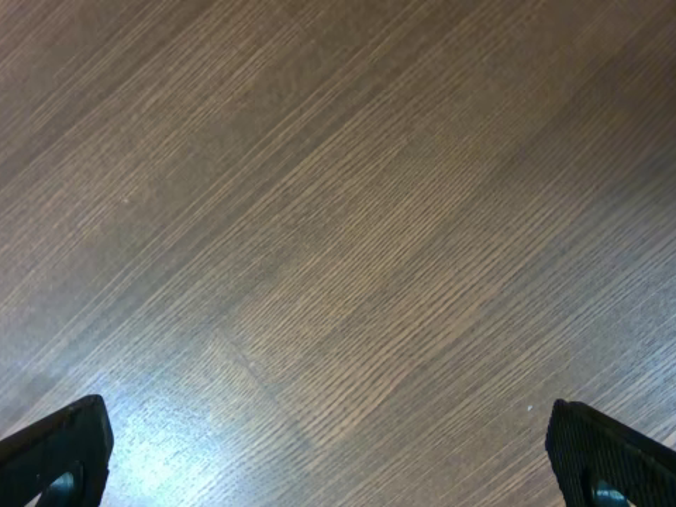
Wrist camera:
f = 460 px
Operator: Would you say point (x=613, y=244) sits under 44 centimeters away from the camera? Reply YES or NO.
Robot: YES.
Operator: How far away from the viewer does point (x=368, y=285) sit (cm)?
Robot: Measured from the camera, point (x=368, y=285) is 27.9 centimeters away.
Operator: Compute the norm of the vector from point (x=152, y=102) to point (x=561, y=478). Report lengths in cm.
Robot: distance from point (x=152, y=102) to point (x=561, y=478) is roughly 30.7 centimeters
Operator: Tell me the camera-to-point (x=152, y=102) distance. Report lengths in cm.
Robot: The z-distance from the camera to point (x=152, y=102) is 30.3 centimeters.
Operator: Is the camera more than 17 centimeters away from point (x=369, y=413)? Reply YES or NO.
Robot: YES.
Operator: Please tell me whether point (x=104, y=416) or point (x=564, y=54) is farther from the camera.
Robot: Of point (x=104, y=416) and point (x=564, y=54), the more distant from the viewpoint is point (x=564, y=54).
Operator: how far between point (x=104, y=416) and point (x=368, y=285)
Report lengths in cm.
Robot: The distance separating point (x=104, y=416) and point (x=368, y=285) is roughly 19.7 centimeters.
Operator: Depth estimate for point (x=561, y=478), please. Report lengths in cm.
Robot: The camera is separated from point (x=561, y=478) by 9.1 centimeters.
